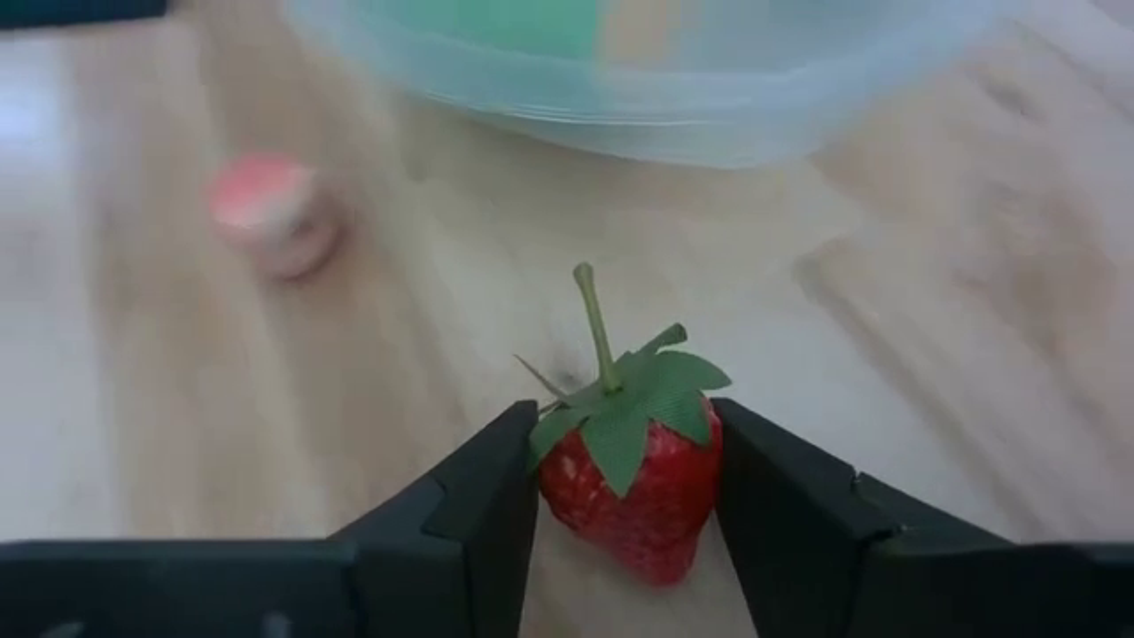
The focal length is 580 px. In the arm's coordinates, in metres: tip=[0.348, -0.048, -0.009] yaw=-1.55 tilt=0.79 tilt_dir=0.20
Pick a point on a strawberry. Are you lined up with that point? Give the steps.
Strawberry: at (631, 465)
Spot straight below the gripper: (623, 419)
Error right in the picture ≈ 0.002 m
Error up in the picture ≈ -0.011 m
Picture right, in the arm's axes = (cos(yaw), sin(yaw)) = (cos(-1.55), sin(-1.55)) = (0.021, -1.000)
Picture up, in the arm's axes = (-sin(yaw), cos(yaw)) = (1.000, 0.021)
Move = error right · picture right + error up · picture up = 0.002 · (0.021, -1.000) + (-0.011) · (1.000, 0.021) = (-0.011, -0.002) m
Goal = tip + move = (0.348, -0.048) + (-0.011, -0.002) = (0.337, -0.050) m
Length of the move = √((-0.011)² + (-0.002)²) = 0.011 m
Lined up (within 0.02 m)? 0.011 < 0.02, so yes
